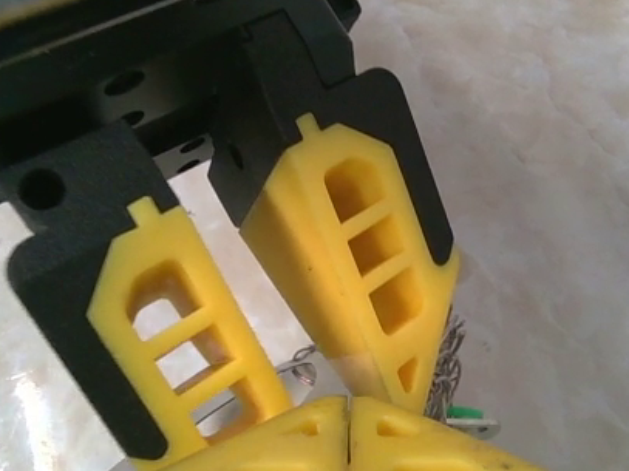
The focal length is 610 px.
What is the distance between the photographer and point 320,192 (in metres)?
0.107

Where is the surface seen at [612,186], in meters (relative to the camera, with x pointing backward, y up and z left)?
(-0.307, 0.026, -0.155)

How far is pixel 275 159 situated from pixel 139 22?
3.2 centimetres

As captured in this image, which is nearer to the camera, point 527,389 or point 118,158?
point 118,158

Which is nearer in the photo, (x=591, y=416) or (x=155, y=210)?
(x=155, y=210)

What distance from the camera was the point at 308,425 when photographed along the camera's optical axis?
0.083 m

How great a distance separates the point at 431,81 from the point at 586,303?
15.4cm

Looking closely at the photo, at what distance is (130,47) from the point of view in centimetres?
9.3

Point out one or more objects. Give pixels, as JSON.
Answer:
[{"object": "green tag", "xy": [472, 414]}]

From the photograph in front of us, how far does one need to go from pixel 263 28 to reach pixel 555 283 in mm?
227

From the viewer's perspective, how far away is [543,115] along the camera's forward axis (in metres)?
0.332

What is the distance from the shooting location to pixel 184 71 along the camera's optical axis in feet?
0.341

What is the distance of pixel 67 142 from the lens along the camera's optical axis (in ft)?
0.332

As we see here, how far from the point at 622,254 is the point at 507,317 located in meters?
0.068

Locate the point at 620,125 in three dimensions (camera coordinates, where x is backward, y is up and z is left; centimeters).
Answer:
(-32.5, 6.1, -17.0)

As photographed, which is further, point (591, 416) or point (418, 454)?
point (591, 416)

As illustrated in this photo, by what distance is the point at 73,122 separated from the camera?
0.319ft

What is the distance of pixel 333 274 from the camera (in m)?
0.111
